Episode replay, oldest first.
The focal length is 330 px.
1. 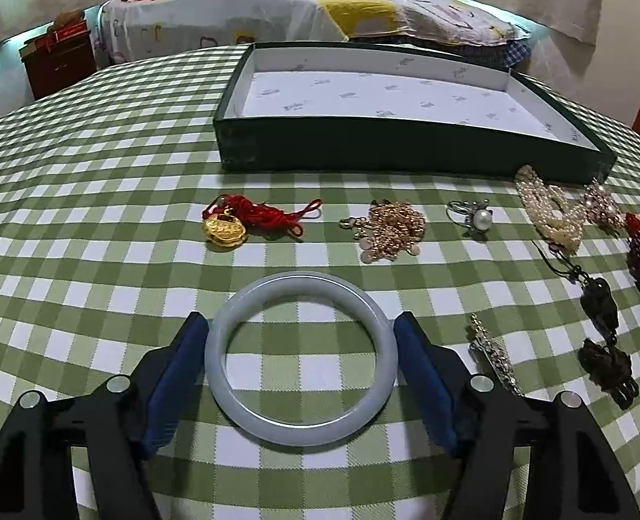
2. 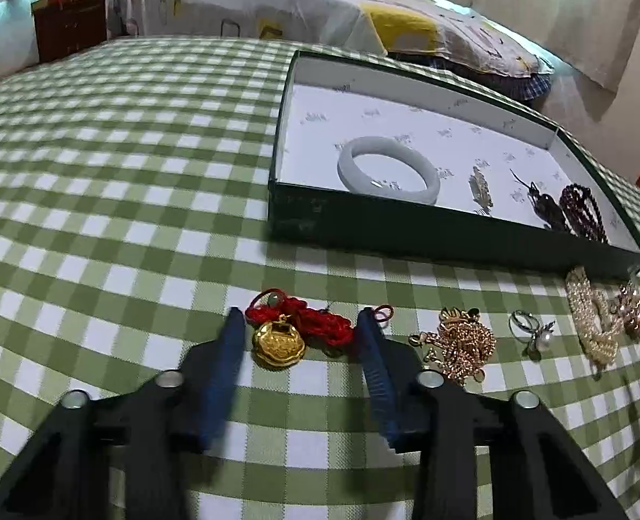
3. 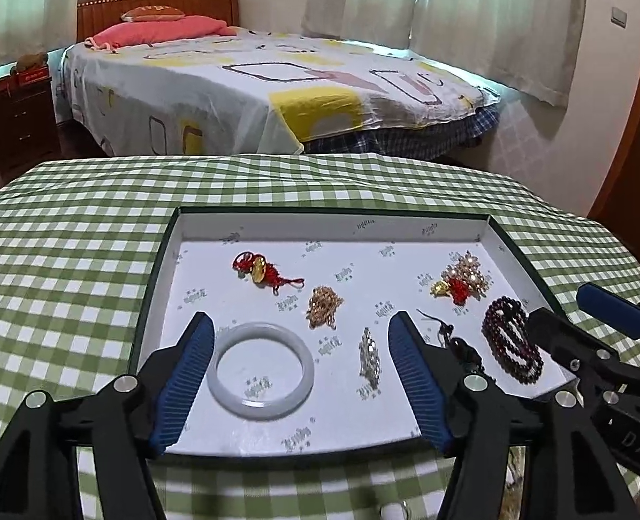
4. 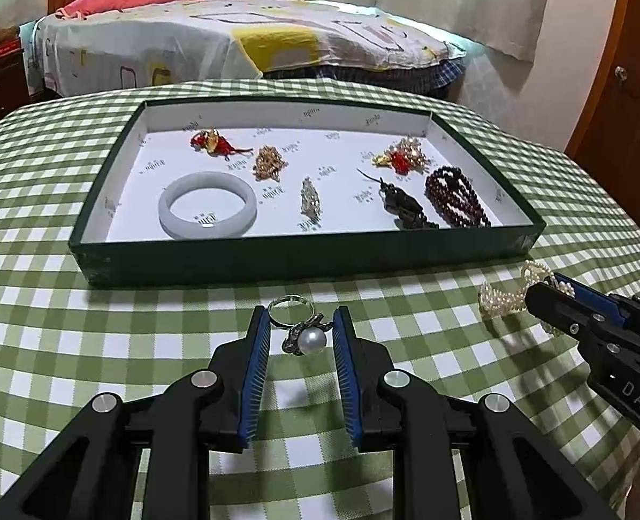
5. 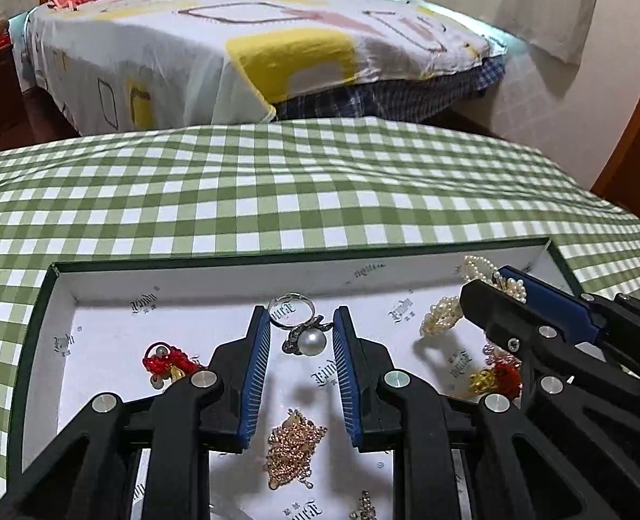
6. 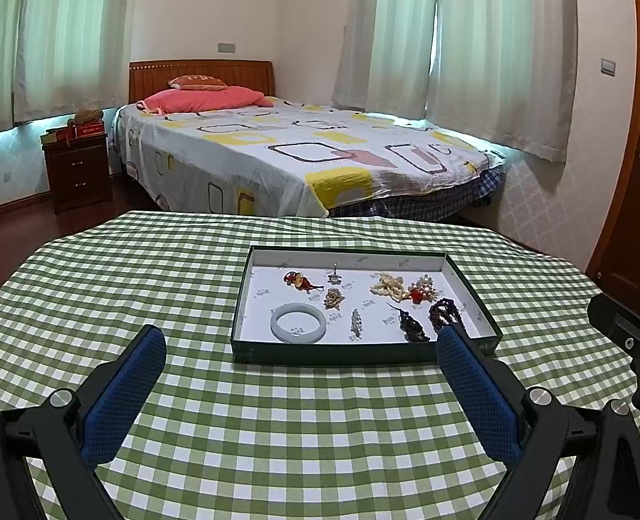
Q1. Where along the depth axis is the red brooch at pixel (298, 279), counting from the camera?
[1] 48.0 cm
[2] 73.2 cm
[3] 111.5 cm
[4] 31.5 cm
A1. 1

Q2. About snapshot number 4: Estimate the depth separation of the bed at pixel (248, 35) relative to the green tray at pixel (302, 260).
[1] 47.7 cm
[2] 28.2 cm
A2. 2

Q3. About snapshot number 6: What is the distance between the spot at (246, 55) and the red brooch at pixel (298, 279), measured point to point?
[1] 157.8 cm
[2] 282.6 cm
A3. 2

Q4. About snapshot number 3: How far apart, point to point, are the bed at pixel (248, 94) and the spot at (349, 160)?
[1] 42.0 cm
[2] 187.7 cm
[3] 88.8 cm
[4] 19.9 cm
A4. 4

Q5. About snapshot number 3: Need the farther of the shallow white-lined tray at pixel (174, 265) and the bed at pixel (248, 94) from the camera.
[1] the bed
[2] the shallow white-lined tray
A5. 1

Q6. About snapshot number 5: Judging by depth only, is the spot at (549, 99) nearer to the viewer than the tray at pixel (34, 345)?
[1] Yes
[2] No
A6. 2

